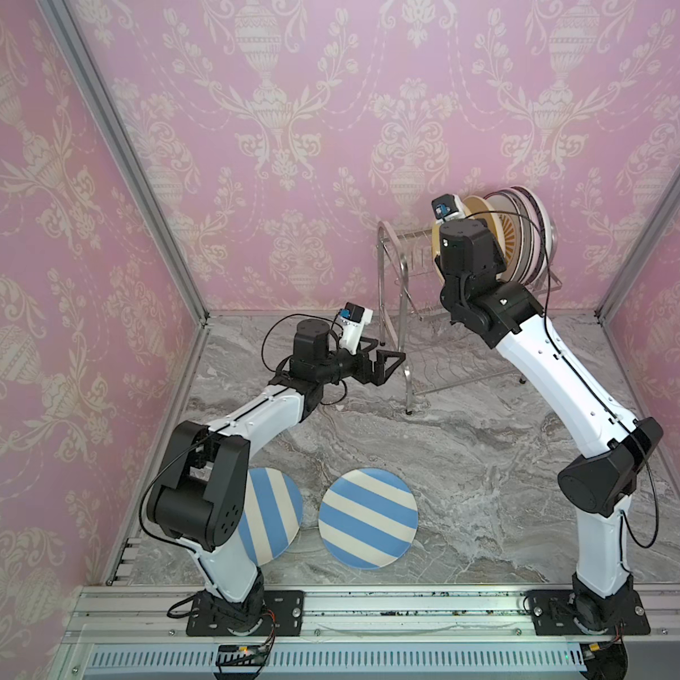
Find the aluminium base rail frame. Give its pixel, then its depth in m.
(390, 631), 0.743 m
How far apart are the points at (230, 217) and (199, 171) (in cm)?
12.0
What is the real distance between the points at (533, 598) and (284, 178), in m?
0.998
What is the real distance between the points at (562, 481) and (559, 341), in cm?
18.8
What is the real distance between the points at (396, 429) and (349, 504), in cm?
20.7
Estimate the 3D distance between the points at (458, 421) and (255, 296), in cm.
68.5
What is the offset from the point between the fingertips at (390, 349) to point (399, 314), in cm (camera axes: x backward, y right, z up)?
1.9, 1.9, 7.2
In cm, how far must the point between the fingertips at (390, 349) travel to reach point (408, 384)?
11.0
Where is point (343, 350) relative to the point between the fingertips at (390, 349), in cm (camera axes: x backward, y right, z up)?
7.3, -9.1, -0.3
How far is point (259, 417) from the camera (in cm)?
57.6
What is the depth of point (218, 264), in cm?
114.7
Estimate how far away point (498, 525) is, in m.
0.854
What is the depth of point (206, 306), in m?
1.263
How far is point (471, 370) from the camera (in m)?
1.105
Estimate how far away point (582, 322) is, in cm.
121.6
